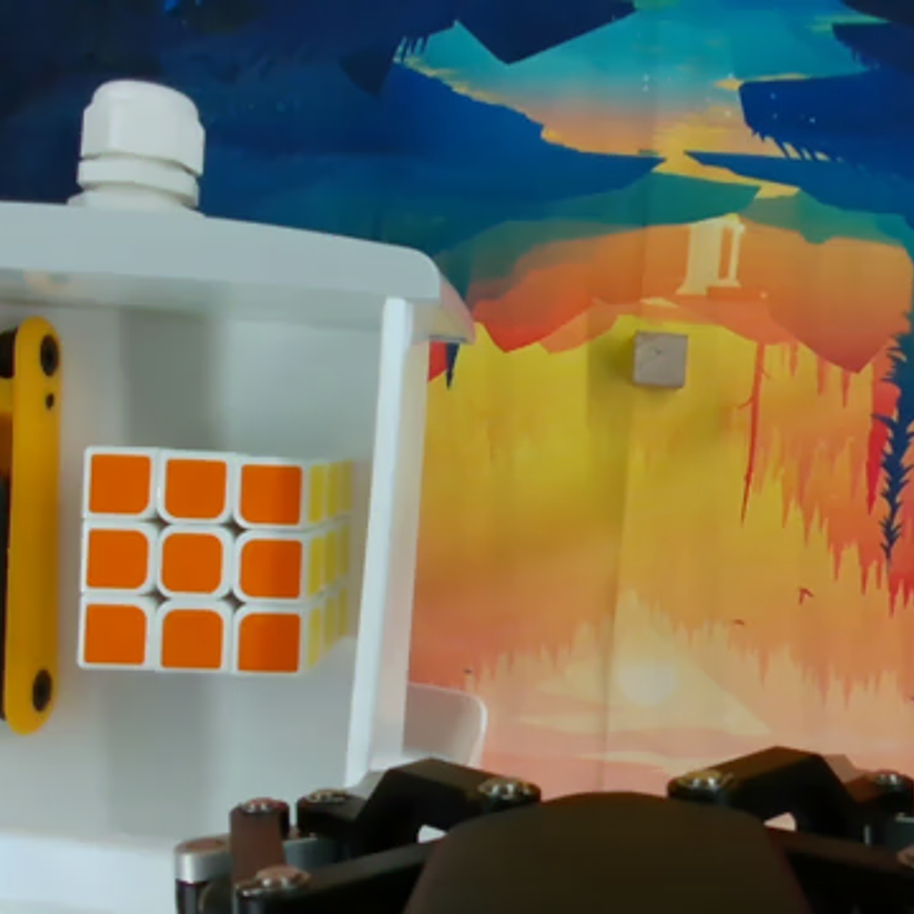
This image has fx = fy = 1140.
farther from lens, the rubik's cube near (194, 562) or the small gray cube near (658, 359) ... The small gray cube.
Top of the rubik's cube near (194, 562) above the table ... 16.4 cm.
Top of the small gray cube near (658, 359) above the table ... 1.8 cm.
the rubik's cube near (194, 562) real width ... 7.0 cm.
